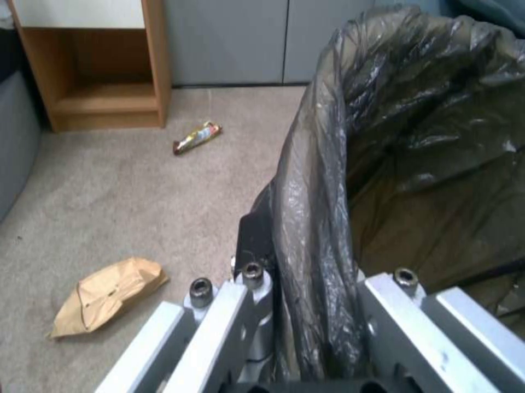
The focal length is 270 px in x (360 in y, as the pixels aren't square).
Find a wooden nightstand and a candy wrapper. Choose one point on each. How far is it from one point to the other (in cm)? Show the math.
Wooden nightstand: pixel (97, 52), depth ≈ 115.8 cm
Candy wrapper: pixel (210, 130), depth ≈ 102.8 cm
Offset in the image plane ≈ 59.0 cm
Depth offset = 115.8 - 102.8 = 13.0 cm
Total distance = √(offset in the image plane² + depth offset²) = √(59.0² + 13.0²) = 60.4 cm
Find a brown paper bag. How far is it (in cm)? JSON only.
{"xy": [104, 293], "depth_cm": 53.2}
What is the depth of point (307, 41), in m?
1.258
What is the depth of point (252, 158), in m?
0.964
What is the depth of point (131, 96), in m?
1.070
